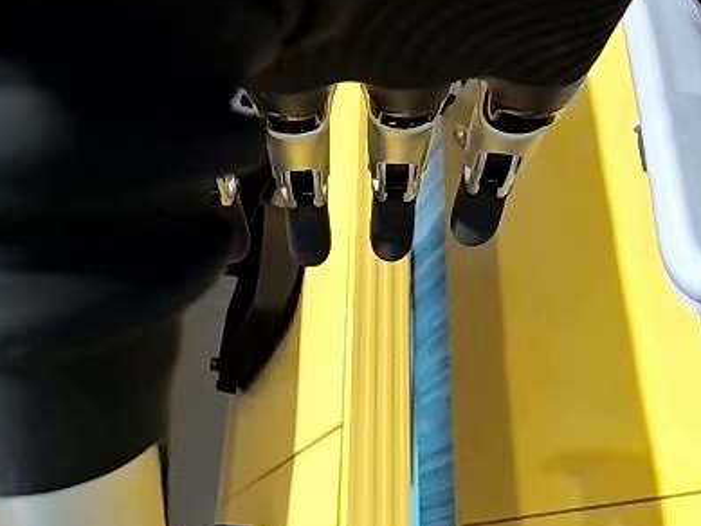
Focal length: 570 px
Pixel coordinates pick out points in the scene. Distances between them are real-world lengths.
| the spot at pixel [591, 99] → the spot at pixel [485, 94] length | 666 millimeters |
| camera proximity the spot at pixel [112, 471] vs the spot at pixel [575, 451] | the spot at pixel [112, 471] |
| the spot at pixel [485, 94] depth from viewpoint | 126 millimeters |
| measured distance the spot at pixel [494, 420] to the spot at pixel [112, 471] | 748 millimeters |
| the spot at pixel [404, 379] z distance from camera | 309 millimeters |
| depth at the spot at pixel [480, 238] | 163 millimeters |
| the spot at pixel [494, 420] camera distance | 749 millimeters |
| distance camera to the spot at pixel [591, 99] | 717 millimeters |
